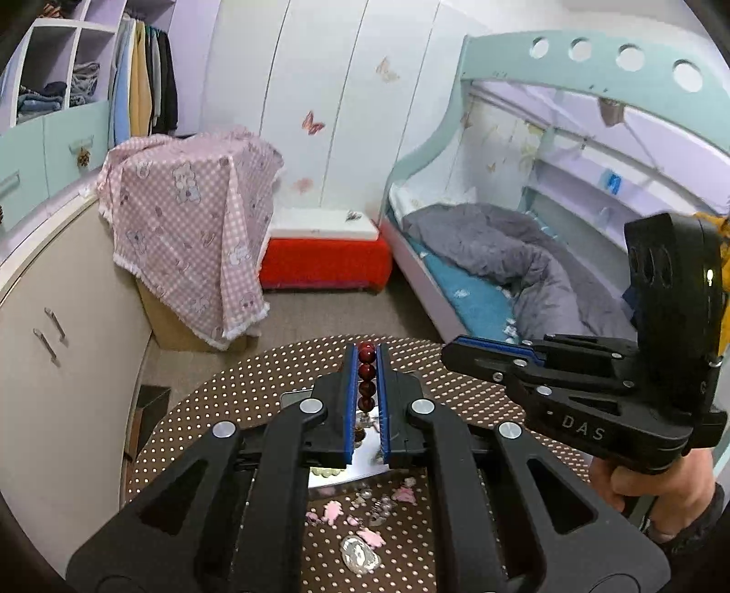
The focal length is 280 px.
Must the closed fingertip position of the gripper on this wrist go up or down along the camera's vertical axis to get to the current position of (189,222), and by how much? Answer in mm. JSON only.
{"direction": "up", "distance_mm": 221}

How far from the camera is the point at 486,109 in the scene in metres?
1.45

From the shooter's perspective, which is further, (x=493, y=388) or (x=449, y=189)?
(x=449, y=189)

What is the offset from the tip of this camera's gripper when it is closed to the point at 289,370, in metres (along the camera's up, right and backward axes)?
(-0.073, -0.095, -0.198)

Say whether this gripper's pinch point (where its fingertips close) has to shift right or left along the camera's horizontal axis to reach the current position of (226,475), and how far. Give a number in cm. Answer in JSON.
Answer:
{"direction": "left", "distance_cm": 3.5}

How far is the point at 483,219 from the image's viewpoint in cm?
144.4

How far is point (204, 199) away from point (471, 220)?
1.27m

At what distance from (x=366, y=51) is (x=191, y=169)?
111.4 centimetres

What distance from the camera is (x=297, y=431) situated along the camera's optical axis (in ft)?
0.22

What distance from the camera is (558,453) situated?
0.27 m

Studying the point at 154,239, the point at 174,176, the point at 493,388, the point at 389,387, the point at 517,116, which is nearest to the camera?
the point at 389,387

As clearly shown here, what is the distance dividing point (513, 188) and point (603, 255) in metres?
0.87

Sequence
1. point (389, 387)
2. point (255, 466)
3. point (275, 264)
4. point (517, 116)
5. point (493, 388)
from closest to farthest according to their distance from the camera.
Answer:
point (255, 466) → point (389, 387) → point (493, 388) → point (275, 264) → point (517, 116)

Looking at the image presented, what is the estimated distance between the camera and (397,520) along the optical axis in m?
0.20

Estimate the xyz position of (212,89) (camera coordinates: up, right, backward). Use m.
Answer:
(0.971, -0.768, -1.008)

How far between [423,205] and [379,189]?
0.929 feet

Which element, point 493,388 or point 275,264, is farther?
point 275,264

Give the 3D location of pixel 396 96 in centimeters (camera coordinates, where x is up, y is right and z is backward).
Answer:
(103.3, 16.6, -130.8)

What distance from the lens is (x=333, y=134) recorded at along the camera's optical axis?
1.37 meters

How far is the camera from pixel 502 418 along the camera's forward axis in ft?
1.03

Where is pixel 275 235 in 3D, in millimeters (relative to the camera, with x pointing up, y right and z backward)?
(234, -440, -1317)

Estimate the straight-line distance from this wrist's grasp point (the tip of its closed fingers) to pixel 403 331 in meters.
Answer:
1.35

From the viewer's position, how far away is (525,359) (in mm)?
134

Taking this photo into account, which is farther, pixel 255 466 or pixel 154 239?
pixel 154 239

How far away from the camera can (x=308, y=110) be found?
1.25 meters

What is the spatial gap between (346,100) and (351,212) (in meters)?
0.66

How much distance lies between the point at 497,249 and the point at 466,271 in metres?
0.18
